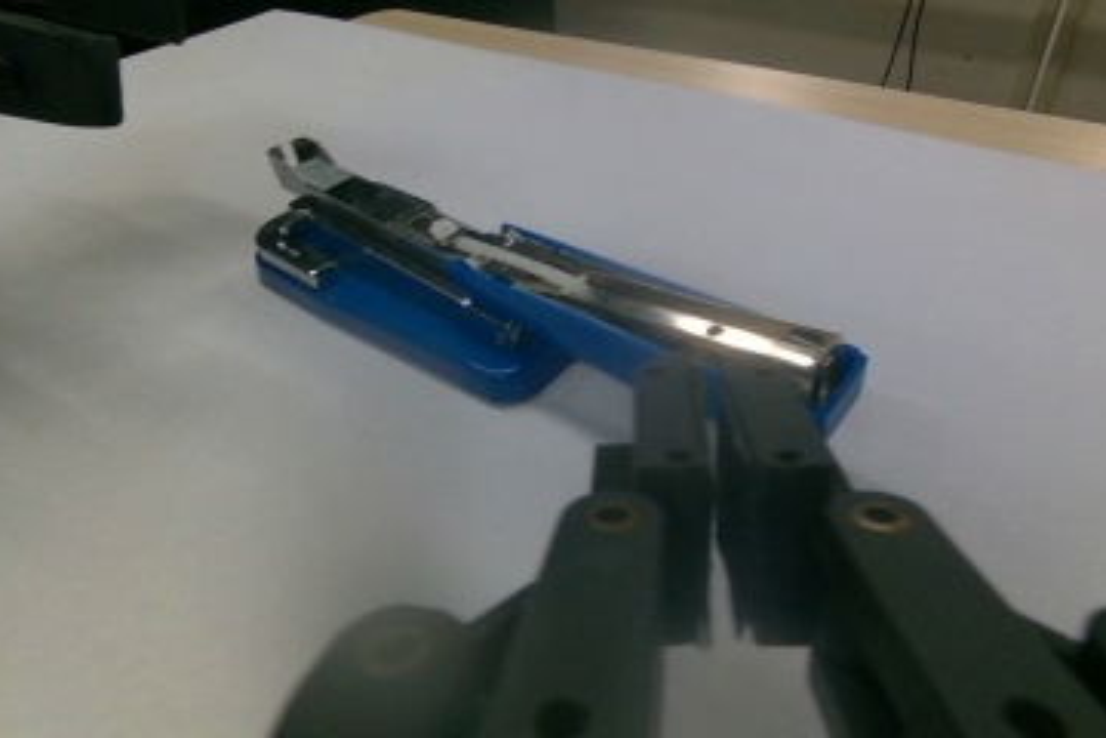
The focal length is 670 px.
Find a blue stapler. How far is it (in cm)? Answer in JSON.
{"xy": [499, 305], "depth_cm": 18.2}
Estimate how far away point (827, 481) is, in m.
0.074
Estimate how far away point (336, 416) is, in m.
0.188
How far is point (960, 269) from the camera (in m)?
0.222
